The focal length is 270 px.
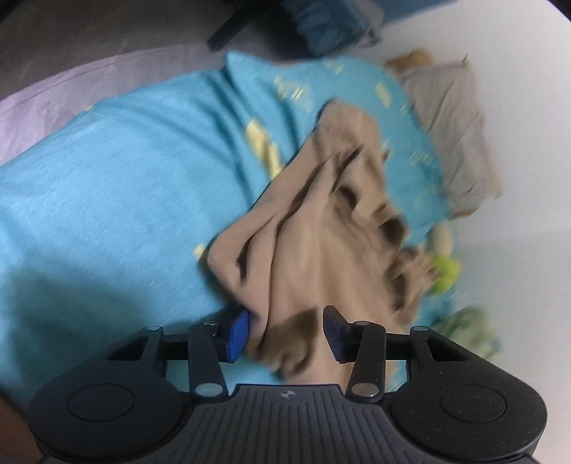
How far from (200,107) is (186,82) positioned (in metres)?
0.047

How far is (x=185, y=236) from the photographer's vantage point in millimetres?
160

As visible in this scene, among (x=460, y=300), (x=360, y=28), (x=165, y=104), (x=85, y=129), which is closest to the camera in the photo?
(x=85, y=129)

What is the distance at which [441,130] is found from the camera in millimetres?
865

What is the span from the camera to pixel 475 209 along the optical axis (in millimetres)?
1064

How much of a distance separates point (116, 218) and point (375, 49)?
1345 mm

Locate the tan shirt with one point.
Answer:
(321,221)

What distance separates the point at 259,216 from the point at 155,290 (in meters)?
0.085

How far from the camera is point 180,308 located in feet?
0.489

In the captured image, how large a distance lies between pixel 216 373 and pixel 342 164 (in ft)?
0.753

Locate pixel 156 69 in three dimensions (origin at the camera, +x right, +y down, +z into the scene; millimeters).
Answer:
(-357, -490, 538)

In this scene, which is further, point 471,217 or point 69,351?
point 471,217

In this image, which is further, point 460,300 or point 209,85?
point 460,300

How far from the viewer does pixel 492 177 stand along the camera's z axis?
0.962 metres

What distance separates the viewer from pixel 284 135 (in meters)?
0.236

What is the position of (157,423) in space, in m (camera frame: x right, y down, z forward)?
(-0.028, 0.038, 0.044)

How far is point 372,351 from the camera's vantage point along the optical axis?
8.1 centimetres

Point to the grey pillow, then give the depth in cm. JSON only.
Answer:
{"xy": [453, 135], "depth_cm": 86.2}

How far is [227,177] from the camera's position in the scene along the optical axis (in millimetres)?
189

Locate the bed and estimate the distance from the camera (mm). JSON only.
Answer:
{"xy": [106, 186], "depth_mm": 128}
